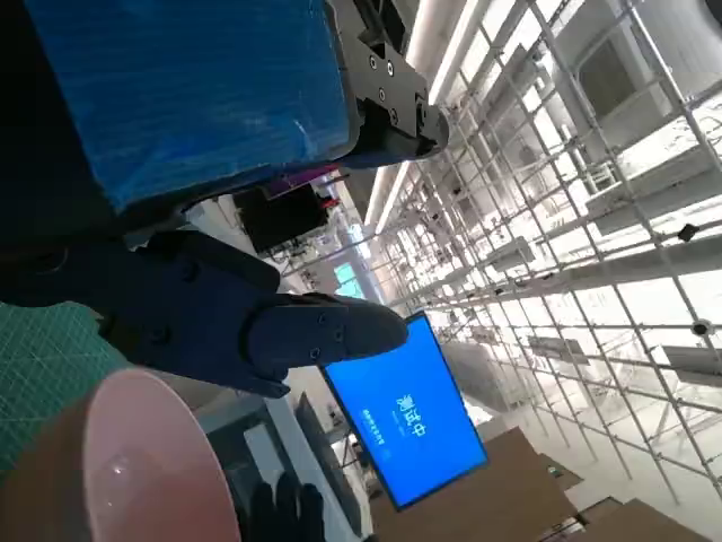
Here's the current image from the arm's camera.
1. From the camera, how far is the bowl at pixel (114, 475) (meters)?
Roughly 0.324 m.
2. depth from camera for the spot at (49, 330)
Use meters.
Roughly 0.399 m.
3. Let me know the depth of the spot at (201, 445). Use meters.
Roughly 0.360 m.
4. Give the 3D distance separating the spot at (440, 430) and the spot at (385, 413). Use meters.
Roughly 0.171 m.
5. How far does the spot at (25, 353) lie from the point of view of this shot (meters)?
Roughly 0.355 m.
